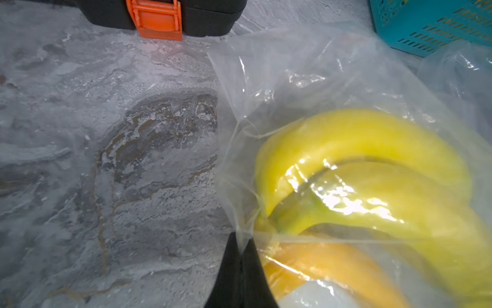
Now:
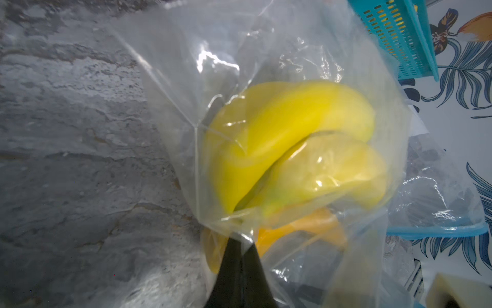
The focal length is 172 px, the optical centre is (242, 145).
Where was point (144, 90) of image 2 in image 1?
[200, 201]
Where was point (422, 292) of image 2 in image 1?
out of view
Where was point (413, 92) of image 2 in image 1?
out of view
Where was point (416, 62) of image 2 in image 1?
out of view
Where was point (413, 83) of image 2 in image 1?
out of view
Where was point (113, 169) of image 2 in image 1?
[183, 278]
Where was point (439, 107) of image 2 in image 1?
out of view
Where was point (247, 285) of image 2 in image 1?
on the gripper
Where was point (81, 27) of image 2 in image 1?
[154, 168]
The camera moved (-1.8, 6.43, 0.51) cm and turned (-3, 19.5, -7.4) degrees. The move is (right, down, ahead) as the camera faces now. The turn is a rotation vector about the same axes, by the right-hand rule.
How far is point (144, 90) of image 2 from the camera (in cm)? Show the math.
Same point in image 1: (200, 201)
Lens distortion: small
Without the rotation = (200, 201) rotated by (3, -19.5, 7.4) degrees = (123, 189)
Shift in y = 189 - 90 = 99 px
Pixels from centre = 189 - 145 = 44 px
Depth = (focal length × move down - pixels from centre × move ahead) / shift = (172 × 6.43 - 44 × 0.51) / 99 = (1105.96 - 22.44) / 99 = 1083.52 / 99 = 10.9 cm
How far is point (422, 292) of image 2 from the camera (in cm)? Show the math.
Same point in image 1: out of view, so can't triangulate
Depth ≈ 49.2 cm
